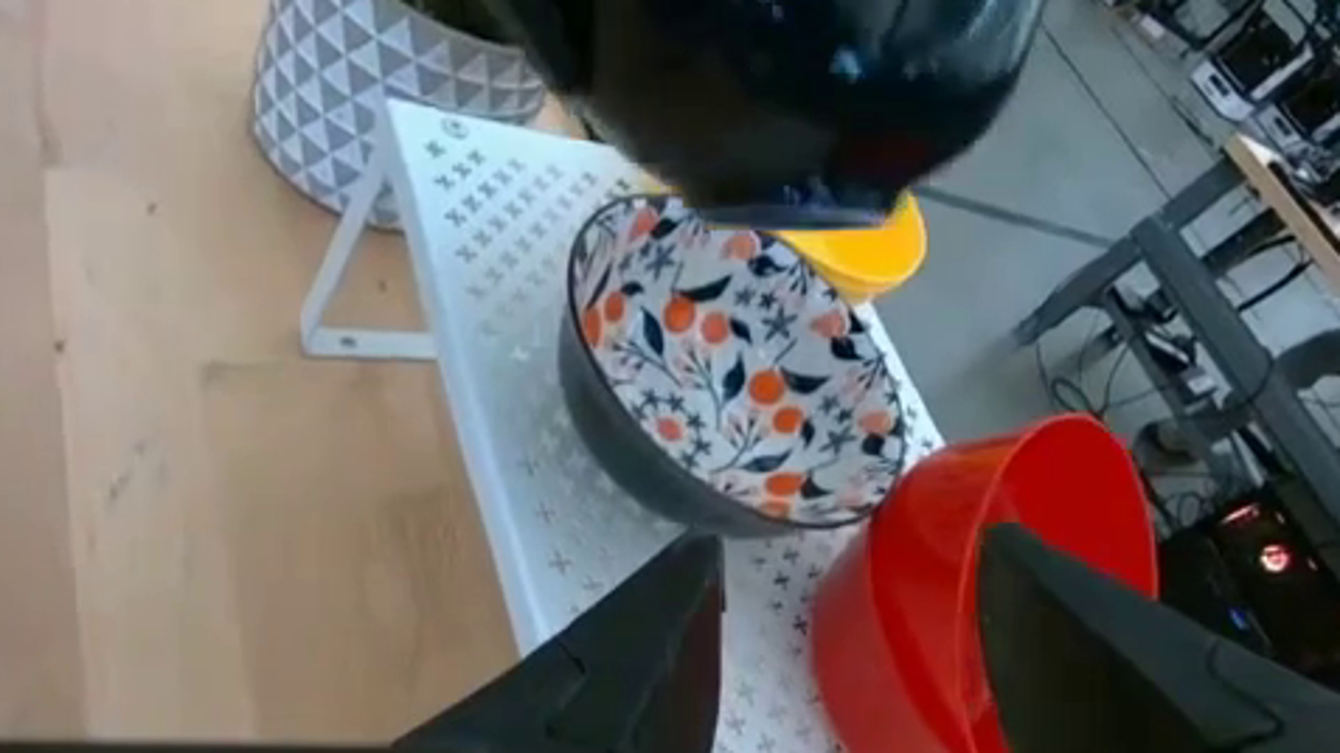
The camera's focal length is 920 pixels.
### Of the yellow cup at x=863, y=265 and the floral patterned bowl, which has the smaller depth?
the floral patterned bowl

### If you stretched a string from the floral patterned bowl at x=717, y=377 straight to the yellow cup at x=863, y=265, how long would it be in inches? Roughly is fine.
3 in

